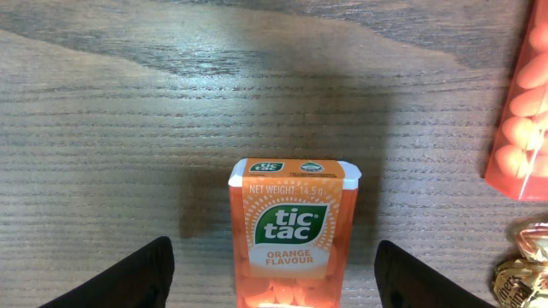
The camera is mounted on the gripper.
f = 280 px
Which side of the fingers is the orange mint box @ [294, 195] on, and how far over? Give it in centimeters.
right 0.7 centimetres
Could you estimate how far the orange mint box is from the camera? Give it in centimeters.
~8.1 centimetres
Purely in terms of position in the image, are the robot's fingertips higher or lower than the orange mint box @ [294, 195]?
lower
